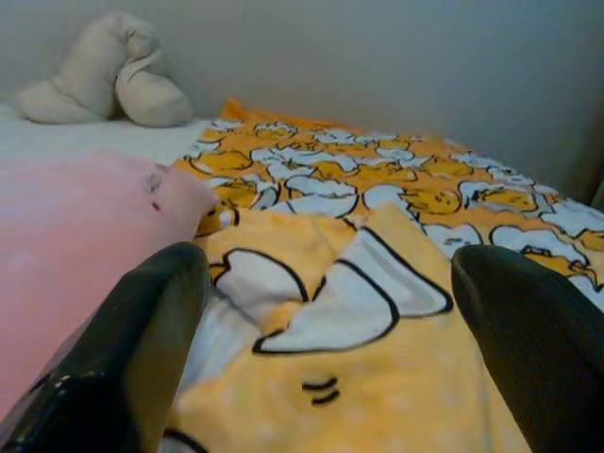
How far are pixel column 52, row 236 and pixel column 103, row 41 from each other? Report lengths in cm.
102.3cm
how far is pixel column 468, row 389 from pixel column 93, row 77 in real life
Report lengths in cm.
119.6cm
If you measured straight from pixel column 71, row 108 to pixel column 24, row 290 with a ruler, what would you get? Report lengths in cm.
105.3cm
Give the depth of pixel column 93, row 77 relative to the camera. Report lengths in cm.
107.2cm
